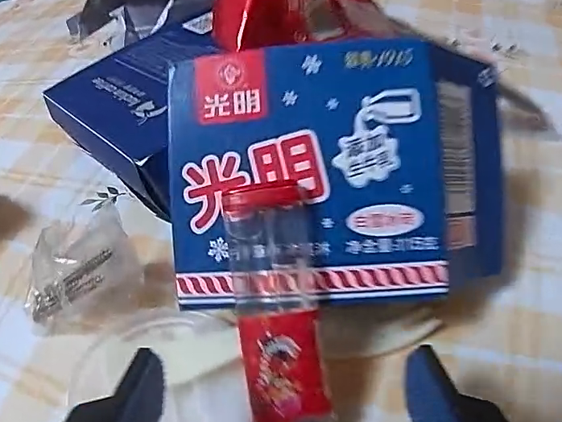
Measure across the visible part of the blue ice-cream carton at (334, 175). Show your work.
True size: about 7.8 cm
Endpoints: (326, 42), (342, 303)
Size in the image = sqrt((342 - 326)^2 + (303 - 42)^2) = 261 px
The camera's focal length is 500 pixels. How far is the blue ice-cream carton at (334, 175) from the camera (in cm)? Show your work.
Distance from the camera = focal length * true size / size in the image = 500 * 7.8 / 261 = 14.9 cm
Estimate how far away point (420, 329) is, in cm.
16.4
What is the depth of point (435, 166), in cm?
13.8
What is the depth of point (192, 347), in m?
0.16
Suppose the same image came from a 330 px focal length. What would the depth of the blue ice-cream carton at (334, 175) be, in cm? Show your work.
Distance from the camera = focal length * true size / size in the image = 330 * 7.8 / 261 = 9.9 cm
